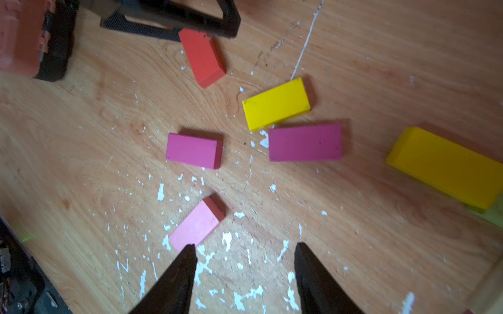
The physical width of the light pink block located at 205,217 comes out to 30 mm.
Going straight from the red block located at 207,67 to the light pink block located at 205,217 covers 148 mm.
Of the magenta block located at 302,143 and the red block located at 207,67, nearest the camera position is the magenta block.
